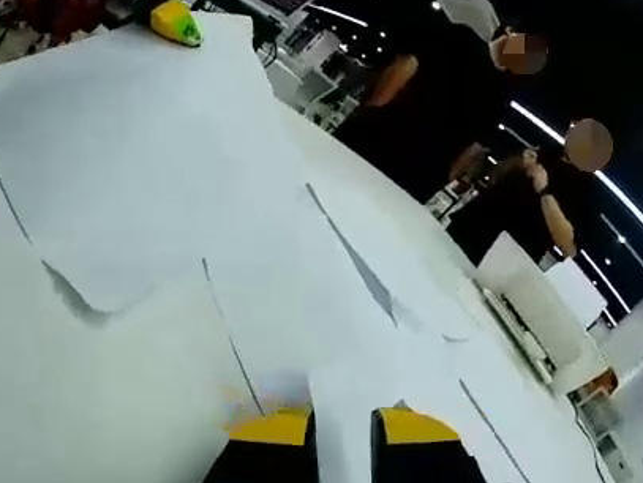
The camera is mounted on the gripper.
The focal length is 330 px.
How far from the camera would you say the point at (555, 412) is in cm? Depth: 44.0 cm.
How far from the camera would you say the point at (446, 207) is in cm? Depth: 352.9 cm.
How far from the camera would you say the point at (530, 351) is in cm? Depth: 56.8 cm.
